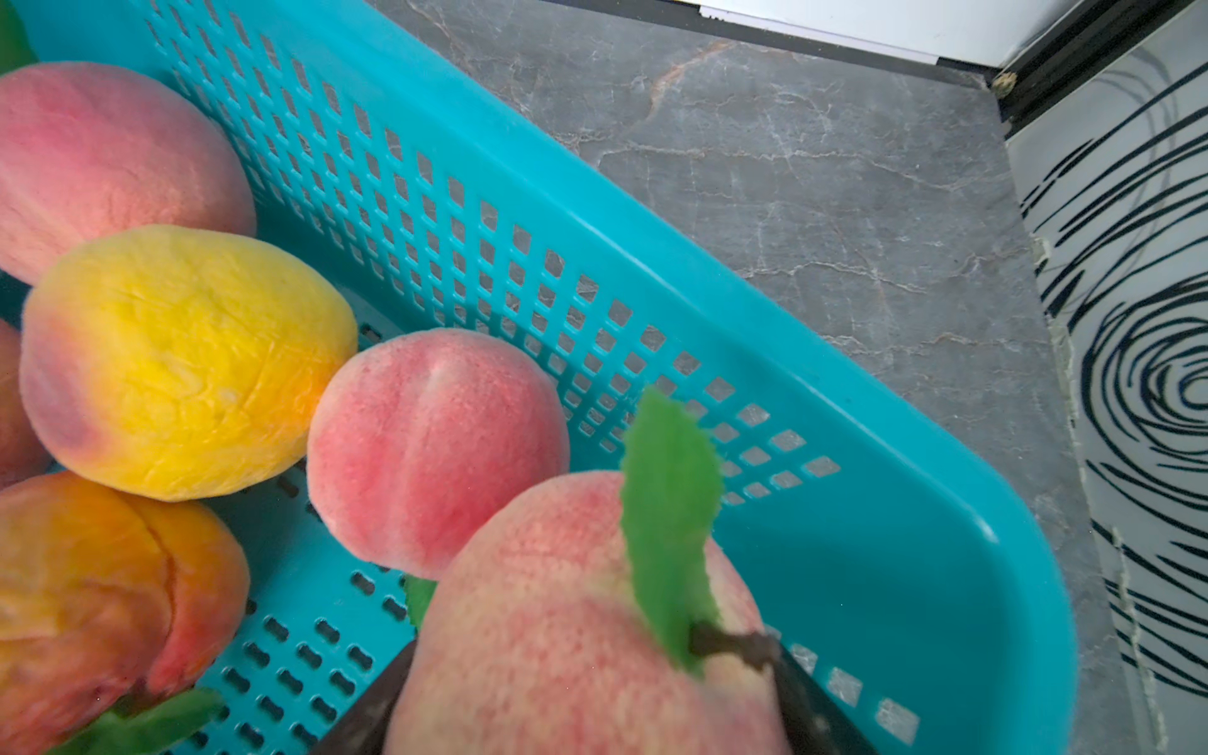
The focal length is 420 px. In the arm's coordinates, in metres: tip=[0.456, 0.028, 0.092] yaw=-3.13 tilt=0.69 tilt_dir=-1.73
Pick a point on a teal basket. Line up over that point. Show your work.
Teal basket: at (887, 548)
Going straight down, the gripper lands at: (566, 551)
Error right in the image ≈ 0.073 m
Error up in the image ≈ 0.013 m
Image right, in the arm's axes = (cos(yaw), sin(yaw)) = (cos(-3.13), sin(-3.13)) = (-1.000, -0.012)
Image up, in the arm's axes = (-sin(yaw), cos(yaw)) = (0.012, -1.000)
Move = error right * image right + error up * image up = 0.073 * (-1.000, -0.012) + 0.013 * (0.012, -1.000) = (-0.073, -0.014) m
Goal = tip + move = (0.456, 0.028) + (-0.073, -0.014) = (0.383, 0.014) m
Length of the move = sqrt((-0.073)^2 + (-0.014)^2) = 0.074 m
Lined up already (within 0.02 m)? 0.074 >= 0.02, so no
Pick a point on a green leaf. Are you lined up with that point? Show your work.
Green leaf: at (148, 732)
Going straight down, the gripper lands at: (566, 551)
Error right in the image ≈ -0.119 m
Error up in the image ≈ -0.039 m
Image right, in the arm's axes = (cos(yaw), sin(yaw)) = (cos(-3.13), sin(-3.13)) = (-1.000, -0.012)
Image up, in the arm's axes = (-sin(yaw), cos(yaw)) = (0.012, -1.000)
Move = error right * image right + error up * image up = -0.119 * (-1.000, -0.012) + (-0.039) * (0.012, -1.000) = (0.119, 0.040) m
Goal = tip + move = (0.456, 0.028) + (0.119, 0.040) = (0.575, 0.068) m
Length of the move = sqrt(0.119^2 + 0.040^2) = 0.126 m
Lined up (within 0.02 m)? 0.126 >= 0.02, so no
